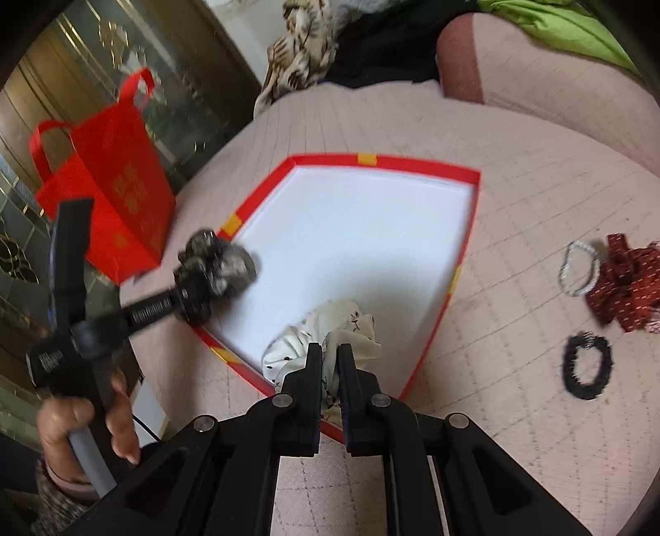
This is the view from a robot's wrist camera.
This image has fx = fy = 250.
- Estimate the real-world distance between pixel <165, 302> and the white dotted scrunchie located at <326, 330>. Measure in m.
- 0.101 m
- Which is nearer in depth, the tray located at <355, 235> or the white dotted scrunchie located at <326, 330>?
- the white dotted scrunchie
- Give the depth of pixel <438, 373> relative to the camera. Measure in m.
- 0.154 m
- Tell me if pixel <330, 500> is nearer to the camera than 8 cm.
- no
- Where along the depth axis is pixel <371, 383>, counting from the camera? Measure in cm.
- 8.7 cm
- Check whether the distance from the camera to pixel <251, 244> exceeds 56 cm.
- no
